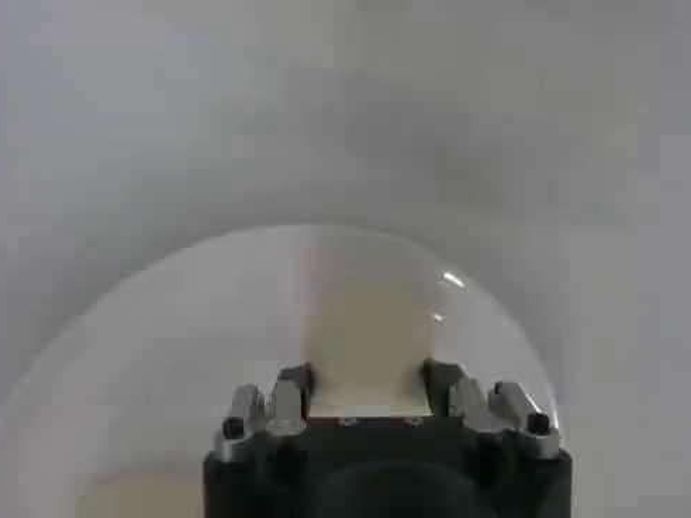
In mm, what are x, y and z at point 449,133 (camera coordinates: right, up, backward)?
(63, 76, -277)

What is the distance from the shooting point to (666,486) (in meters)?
0.32

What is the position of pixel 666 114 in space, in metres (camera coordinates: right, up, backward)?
(0.224, 0.101, -0.317)

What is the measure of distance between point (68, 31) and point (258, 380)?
199 mm

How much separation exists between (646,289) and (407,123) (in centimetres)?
20.4

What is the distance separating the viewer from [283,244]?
24.4 centimetres

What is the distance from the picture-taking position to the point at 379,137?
0.27 meters

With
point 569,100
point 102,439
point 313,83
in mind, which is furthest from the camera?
point 569,100

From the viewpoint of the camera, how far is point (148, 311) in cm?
22.6

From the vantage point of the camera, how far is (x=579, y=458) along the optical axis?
296 mm

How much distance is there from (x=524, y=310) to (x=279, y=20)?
0.731ft

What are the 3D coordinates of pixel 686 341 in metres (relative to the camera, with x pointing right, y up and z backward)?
(0.244, -0.059, -0.322)

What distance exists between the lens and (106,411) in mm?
222

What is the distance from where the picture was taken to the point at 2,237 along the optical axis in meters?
0.22

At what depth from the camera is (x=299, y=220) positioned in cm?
25.2

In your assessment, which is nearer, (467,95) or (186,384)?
(186,384)

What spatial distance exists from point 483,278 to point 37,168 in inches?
9.72

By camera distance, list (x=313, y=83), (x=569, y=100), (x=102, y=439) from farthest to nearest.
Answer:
(x=569, y=100) > (x=313, y=83) > (x=102, y=439)

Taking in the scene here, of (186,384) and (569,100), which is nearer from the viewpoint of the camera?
(186,384)

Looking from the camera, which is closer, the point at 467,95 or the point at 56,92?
the point at 56,92

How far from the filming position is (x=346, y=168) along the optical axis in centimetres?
26.1

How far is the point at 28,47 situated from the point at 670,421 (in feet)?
1.48

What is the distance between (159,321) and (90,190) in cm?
7.4
